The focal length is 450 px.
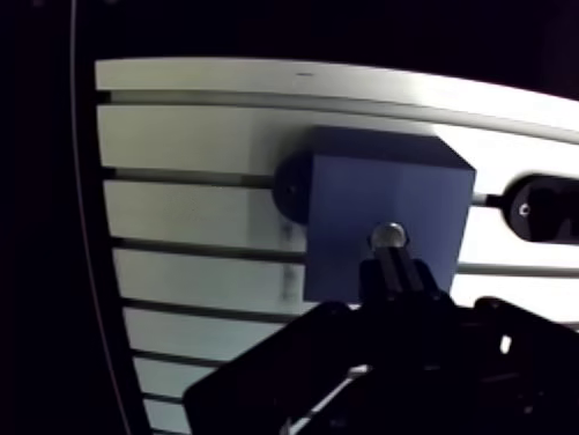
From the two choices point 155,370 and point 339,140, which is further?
point 155,370

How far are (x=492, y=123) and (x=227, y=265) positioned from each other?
195 mm

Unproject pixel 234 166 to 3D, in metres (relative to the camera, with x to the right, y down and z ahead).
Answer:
(-0.033, -0.031, 0.266)

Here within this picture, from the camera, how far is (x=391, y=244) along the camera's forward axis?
0.631 feet

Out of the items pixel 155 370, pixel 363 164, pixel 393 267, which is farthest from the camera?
pixel 155 370

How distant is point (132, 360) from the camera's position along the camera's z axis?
13.26 inches

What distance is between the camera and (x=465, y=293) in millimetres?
290

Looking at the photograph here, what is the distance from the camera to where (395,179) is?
0.191 meters

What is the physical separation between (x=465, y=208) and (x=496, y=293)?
128 millimetres

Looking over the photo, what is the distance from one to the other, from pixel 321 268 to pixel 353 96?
0.102 metres

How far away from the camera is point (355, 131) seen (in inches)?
9.54

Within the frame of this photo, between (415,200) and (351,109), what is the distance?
82 mm

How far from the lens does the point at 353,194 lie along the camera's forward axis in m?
0.195

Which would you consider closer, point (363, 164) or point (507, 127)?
point (363, 164)

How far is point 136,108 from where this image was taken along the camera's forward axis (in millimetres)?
255

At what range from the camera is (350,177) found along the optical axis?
19.2cm

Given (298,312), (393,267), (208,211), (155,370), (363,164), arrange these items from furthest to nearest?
1. (155,370)
2. (298,312)
3. (208,211)
4. (363,164)
5. (393,267)

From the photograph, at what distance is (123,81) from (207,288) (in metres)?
0.149

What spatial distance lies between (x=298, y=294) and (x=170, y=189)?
0.110 meters

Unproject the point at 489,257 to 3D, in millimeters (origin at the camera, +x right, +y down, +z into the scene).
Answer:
(135, 27, 279)

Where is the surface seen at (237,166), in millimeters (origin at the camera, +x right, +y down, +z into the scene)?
(-31, -31, 265)

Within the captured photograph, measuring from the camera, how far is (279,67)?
9.50 inches

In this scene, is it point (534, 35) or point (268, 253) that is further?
point (268, 253)
